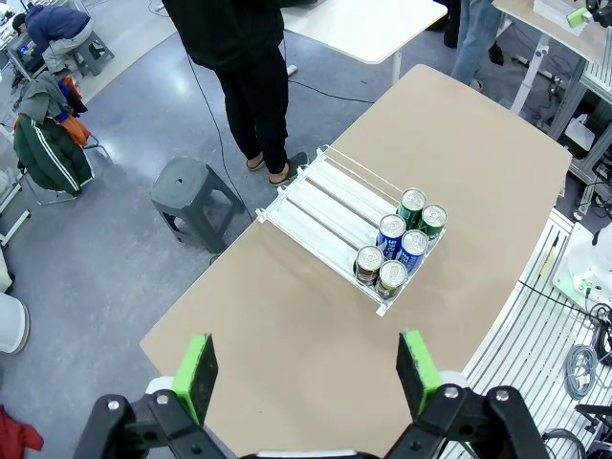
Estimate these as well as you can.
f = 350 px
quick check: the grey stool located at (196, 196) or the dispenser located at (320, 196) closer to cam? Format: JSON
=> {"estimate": "dispenser"}
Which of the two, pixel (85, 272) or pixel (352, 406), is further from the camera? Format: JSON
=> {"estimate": "pixel (85, 272)"}
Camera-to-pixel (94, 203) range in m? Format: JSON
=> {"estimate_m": 2.06}
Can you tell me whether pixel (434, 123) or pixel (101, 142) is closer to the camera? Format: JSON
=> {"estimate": "pixel (434, 123)"}
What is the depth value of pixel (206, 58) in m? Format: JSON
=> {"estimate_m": 1.12}
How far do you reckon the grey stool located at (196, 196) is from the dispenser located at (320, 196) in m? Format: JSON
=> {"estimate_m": 0.81}
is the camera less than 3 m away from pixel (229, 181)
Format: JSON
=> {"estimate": true}
